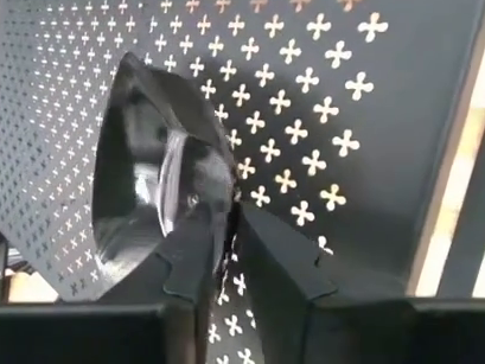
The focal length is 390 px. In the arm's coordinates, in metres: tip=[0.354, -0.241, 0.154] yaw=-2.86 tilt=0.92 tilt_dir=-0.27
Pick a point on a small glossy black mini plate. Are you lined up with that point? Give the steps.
Small glossy black mini plate: at (152, 163)
Going straight down, the gripper lands at: (275, 210)
Error right in the image: about -0.031 m
Error up in the image: about 0.015 m
Image right, in the arm's axes = (cos(yaw), sin(yaw)) = (cos(-2.86), sin(-2.86)) = (-0.961, -0.278)
Image up, in the arm's axes = (-sin(yaw), cos(yaw)) = (0.278, -0.961)
Move = error right * image right + error up * image up = -0.031 * (-0.961, -0.278) + 0.015 * (0.278, -0.961) = (0.034, -0.006) m
Goal = tip + move = (0.354, -0.241) + (0.034, -0.006) = (0.388, -0.247) m
Distance to move = sqrt(0.034^2 + (-0.006)^2) = 0.035 m
Lined up (within 0.02 m)? 0.035 >= 0.02, so no
